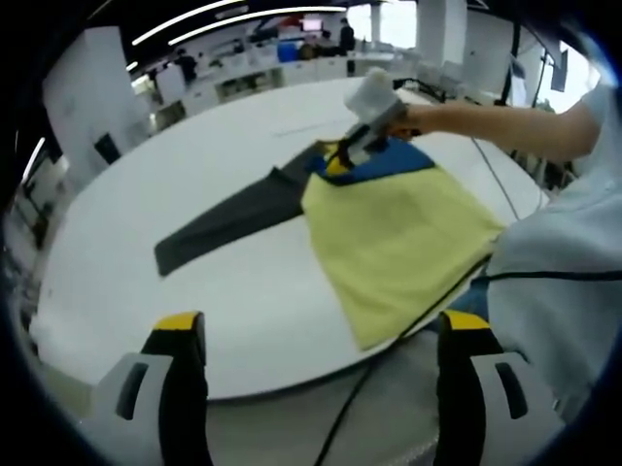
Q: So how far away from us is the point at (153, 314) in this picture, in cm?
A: 25.0 cm
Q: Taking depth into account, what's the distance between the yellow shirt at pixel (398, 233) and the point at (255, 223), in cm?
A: 24.8 cm
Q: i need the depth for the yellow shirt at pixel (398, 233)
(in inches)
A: 12.7 in
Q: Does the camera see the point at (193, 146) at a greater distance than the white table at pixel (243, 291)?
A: Yep
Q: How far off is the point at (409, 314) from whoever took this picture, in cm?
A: 24.2 cm
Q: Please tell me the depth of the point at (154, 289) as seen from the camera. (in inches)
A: 11.0 in
